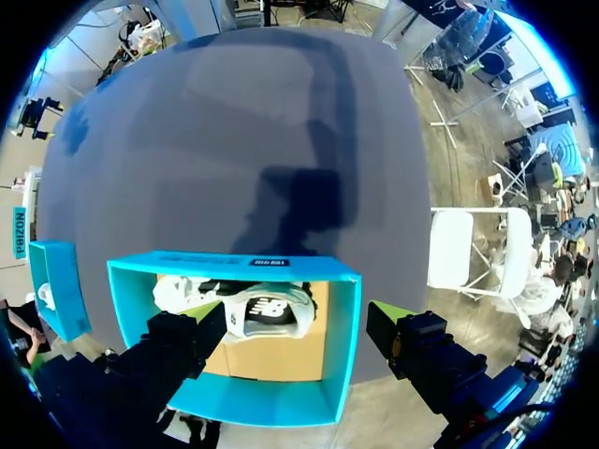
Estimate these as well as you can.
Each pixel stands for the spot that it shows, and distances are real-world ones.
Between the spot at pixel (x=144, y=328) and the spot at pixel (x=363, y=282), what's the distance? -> That's roughly 44.6 cm.
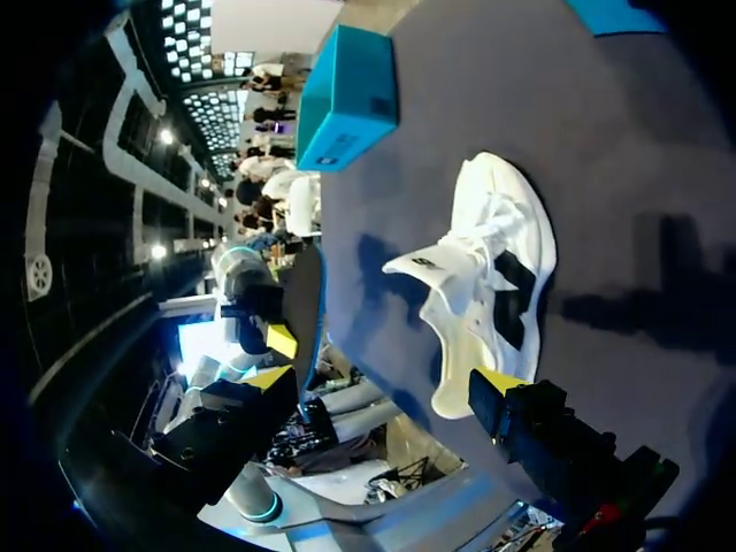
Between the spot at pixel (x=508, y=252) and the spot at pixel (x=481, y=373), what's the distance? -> That's roughly 14.7 cm.
